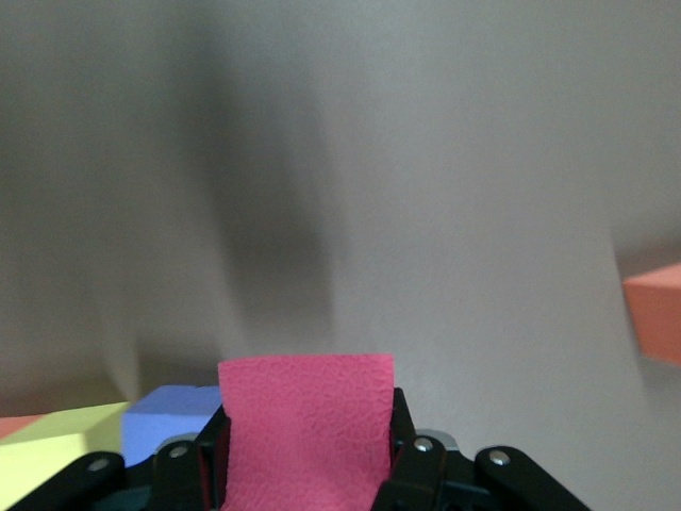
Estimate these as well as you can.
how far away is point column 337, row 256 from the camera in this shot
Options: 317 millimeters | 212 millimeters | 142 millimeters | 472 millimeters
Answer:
317 millimeters
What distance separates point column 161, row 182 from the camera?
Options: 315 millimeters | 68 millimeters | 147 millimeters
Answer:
315 millimeters
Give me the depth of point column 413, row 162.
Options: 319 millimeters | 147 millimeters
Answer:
319 millimeters
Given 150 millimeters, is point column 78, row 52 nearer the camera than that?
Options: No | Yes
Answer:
No
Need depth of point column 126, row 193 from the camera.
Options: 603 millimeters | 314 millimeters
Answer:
314 millimeters
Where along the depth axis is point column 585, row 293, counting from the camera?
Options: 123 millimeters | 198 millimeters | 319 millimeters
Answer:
319 millimeters
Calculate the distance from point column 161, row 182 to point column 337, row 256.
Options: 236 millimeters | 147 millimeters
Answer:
147 millimeters
